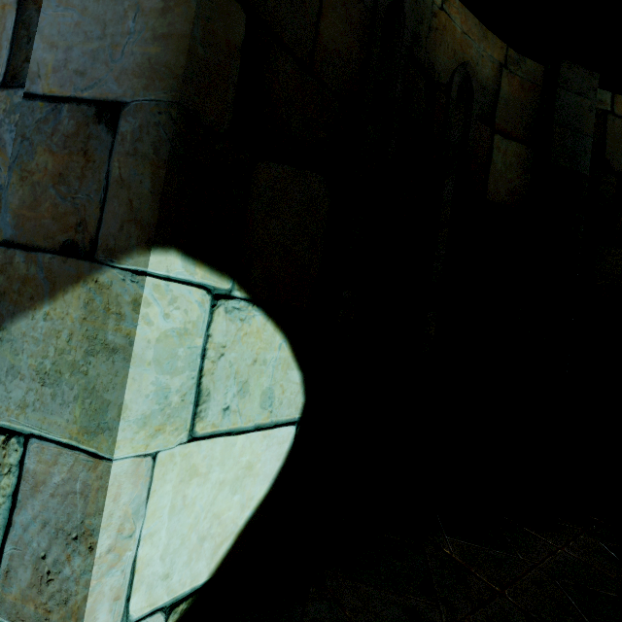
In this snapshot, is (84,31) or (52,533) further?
(84,31)

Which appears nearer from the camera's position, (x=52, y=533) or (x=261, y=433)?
(x=52, y=533)

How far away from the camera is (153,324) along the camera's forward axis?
1.11 m

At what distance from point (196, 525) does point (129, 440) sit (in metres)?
0.53

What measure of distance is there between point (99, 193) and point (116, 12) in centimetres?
71

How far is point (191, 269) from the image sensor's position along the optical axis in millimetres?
1206

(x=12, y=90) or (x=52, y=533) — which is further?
(x=12, y=90)

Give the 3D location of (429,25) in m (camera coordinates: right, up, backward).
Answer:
(0.89, 2.14, -2.33)

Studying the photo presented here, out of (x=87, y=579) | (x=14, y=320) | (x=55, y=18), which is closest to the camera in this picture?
(x=87, y=579)

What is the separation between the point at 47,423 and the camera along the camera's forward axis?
1.10 m

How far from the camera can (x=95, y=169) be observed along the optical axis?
3.76 feet

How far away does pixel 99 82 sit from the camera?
1171 millimetres

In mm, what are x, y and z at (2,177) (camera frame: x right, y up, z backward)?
(-1194, 517, -1203)

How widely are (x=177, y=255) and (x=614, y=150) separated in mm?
4301

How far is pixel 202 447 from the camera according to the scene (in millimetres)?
1305

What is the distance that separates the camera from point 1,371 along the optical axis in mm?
1139

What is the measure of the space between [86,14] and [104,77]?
11.2 inches

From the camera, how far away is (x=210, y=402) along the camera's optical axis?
4.32 feet

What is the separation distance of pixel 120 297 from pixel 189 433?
591 mm

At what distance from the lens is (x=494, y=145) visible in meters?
2.78

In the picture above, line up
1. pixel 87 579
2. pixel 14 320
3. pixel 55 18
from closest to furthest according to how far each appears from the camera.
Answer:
pixel 87 579, pixel 14 320, pixel 55 18

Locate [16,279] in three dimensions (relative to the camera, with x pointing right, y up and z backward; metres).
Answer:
(-1.10, 0.12, -1.16)

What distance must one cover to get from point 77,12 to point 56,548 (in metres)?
1.98
